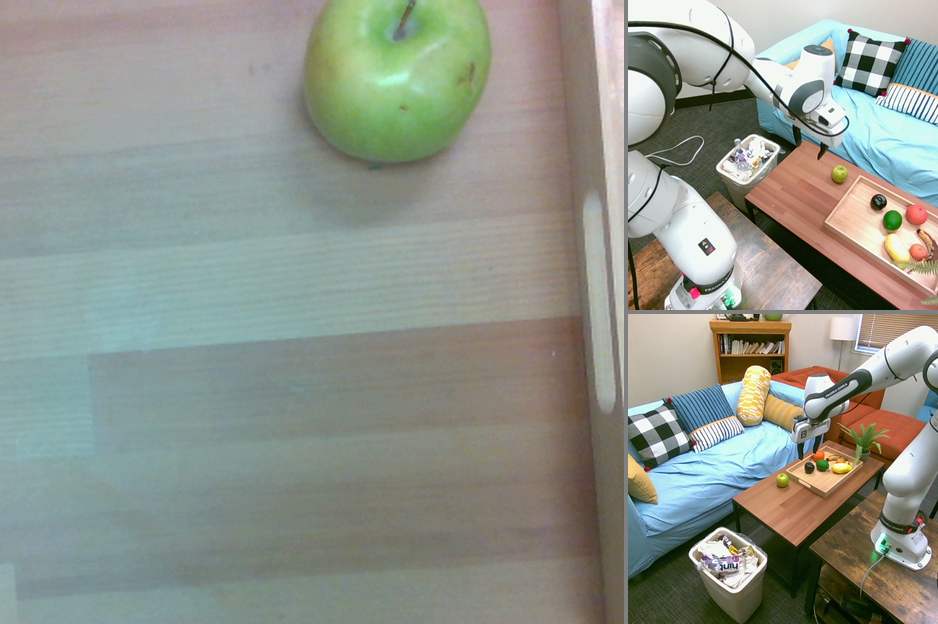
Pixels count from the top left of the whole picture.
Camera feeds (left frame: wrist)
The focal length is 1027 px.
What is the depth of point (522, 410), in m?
0.37
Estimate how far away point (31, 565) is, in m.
0.37
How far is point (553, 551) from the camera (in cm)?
36.5
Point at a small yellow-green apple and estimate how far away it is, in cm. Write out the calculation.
Position in the image: (396, 77)
Endpoints: (303, 81), (487, 81)
Span in pixels = 487 - 303 = 184 px
True span ~ 5.9 cm
Distance = focal length * true span / span in pixels = 1027 * 5.9 / 184 = 32.9 cm
